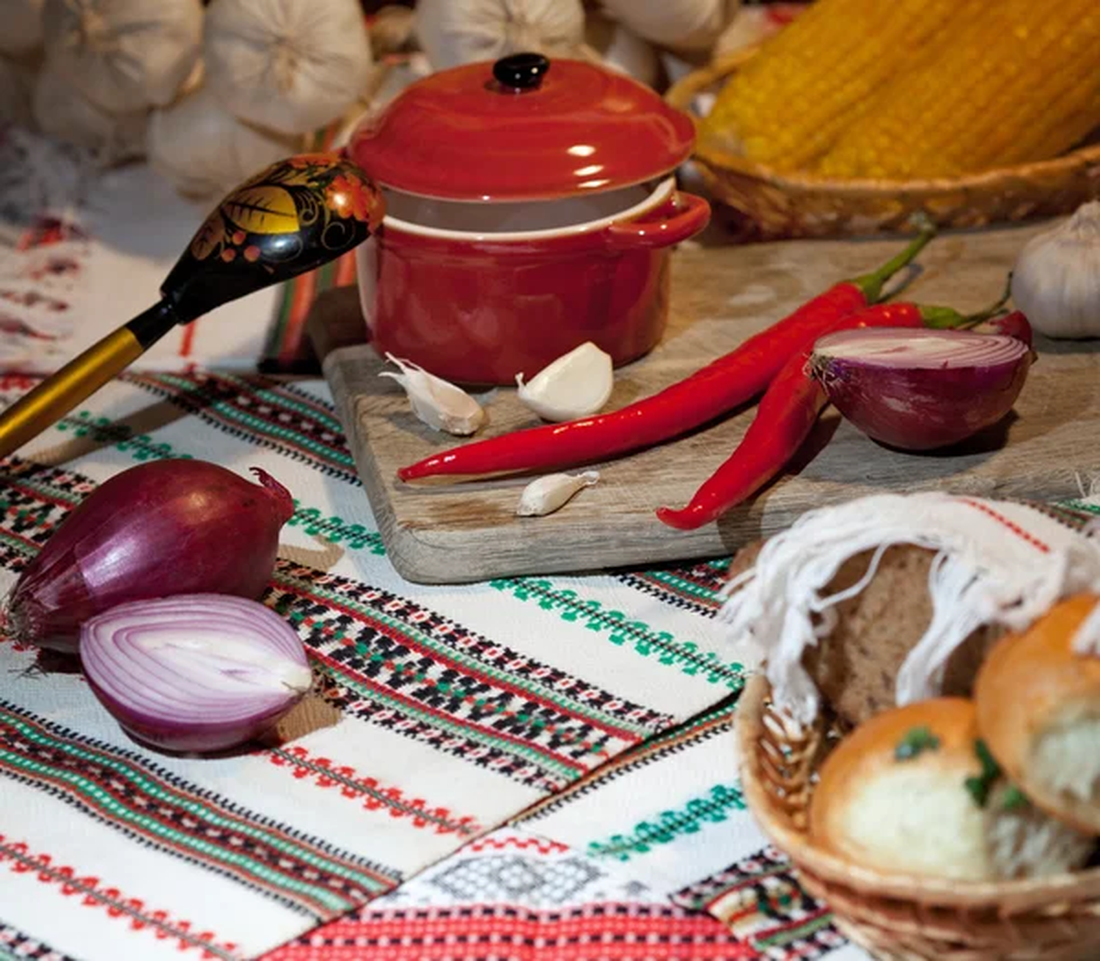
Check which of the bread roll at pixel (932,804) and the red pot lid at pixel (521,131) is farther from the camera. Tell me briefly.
Farther: the red pot lid
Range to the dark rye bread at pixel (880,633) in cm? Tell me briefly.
Close to 61.8 centimetres.
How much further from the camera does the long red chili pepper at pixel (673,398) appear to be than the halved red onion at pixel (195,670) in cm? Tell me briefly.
13.0 centimetres.
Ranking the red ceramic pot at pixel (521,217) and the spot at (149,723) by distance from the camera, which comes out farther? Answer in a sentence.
The farther one is the red ceramic pot at pixel (521,217).
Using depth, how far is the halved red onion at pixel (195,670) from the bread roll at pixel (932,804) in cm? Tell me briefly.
Roughly 21.2 centimetres in a straight line.
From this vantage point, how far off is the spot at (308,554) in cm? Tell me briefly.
77.3 centimetres from the camera.
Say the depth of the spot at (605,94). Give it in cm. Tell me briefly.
Close to 82.1 centimetres.
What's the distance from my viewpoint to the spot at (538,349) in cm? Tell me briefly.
81.9 centimetres or so.
